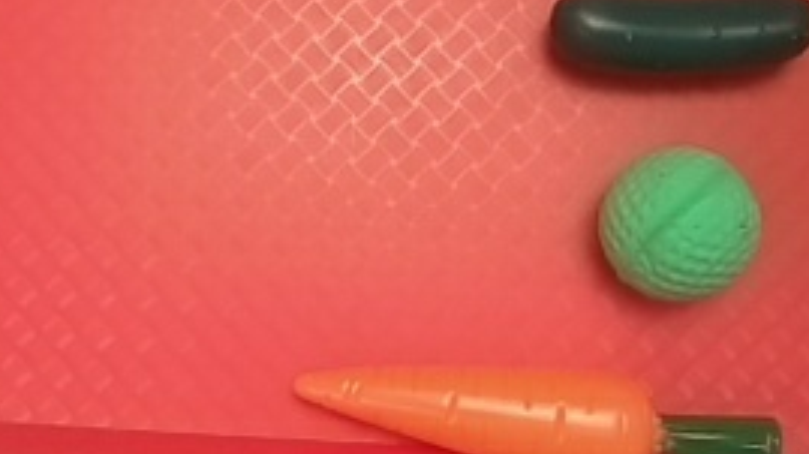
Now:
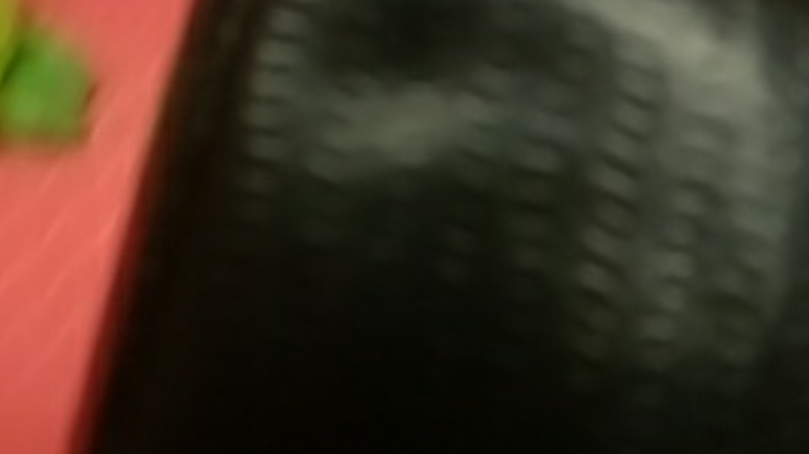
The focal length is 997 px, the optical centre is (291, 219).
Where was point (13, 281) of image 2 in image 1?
out of view
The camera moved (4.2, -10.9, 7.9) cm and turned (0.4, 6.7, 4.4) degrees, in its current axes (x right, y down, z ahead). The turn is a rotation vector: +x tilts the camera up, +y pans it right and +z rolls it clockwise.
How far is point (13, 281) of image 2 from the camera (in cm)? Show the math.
Same point in image 1: out of view, so can't triangulate
Depth by eye: about 21.7 cm
